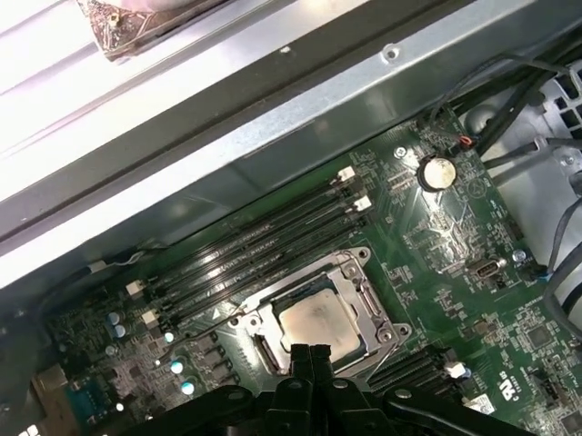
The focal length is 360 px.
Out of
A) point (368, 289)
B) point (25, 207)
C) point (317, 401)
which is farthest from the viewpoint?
point (368, 289)

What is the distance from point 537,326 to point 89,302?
29.2cm

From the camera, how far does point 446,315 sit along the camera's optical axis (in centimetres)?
23.0

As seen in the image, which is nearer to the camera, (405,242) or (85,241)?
(85,241)

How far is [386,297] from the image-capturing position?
232 mm

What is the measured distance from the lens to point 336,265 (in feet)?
0.747

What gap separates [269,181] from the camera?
0.201 m

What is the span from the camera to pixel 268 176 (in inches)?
7.49

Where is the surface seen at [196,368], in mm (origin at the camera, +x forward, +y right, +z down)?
(234, -60, 95)

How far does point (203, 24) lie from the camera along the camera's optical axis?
0.263 meters

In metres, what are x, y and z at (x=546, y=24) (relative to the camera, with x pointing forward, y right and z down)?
(0.187, 0.135, -0.104)

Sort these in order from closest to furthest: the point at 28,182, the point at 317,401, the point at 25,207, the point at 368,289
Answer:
the point at 25,207, the point at 317,401, the point at 368,289, the point at 28,182

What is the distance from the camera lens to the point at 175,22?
25.8 cm

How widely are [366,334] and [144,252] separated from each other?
0.147m

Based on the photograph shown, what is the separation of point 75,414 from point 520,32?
328 mm

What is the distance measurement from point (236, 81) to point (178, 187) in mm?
29

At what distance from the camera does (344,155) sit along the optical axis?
23.2 cm

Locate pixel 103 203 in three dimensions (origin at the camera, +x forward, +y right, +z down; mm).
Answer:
(87, -45, -4)

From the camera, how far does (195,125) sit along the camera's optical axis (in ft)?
0.279

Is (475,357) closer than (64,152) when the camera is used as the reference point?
Yes

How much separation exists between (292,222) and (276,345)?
78 mm

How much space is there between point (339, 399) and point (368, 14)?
103mm
